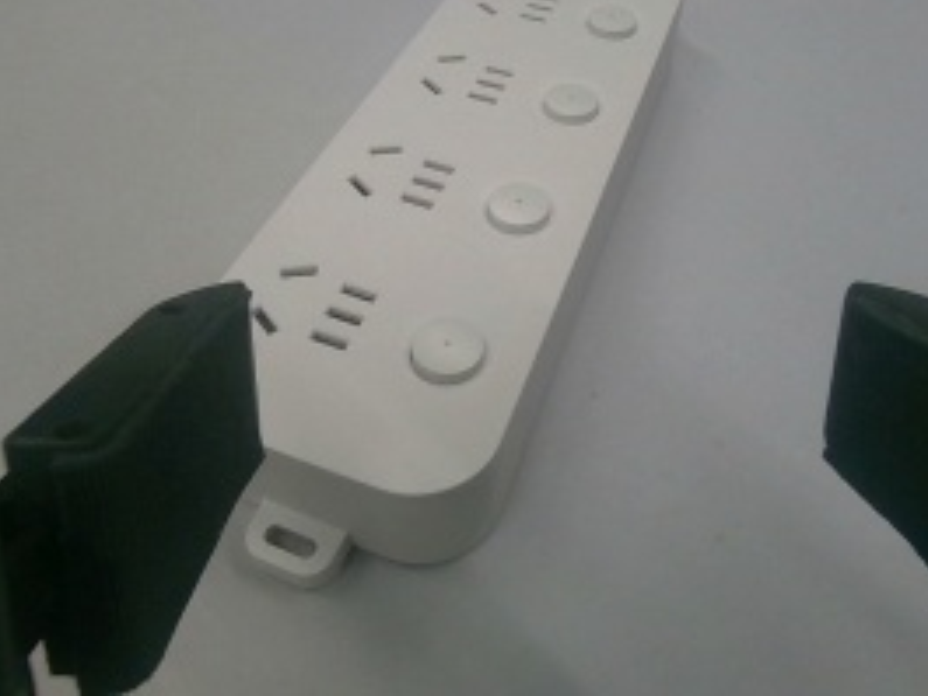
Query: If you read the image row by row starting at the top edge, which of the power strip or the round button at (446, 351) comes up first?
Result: the power strip
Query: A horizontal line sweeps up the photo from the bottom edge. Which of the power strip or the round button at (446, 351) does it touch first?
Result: the round button
